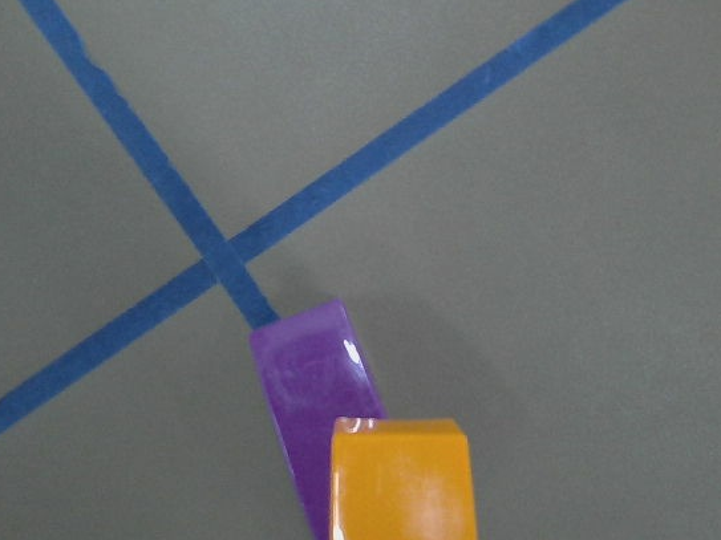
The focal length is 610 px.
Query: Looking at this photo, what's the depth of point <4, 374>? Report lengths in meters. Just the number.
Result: 0.207
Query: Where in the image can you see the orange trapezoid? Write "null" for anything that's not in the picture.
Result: <400, 496>
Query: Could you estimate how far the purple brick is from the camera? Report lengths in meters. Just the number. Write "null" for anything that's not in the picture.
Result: 0.185
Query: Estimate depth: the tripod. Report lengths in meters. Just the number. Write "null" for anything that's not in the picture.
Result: null
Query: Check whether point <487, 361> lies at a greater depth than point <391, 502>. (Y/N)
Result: Y
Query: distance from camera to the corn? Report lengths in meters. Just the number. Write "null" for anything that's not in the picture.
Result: null
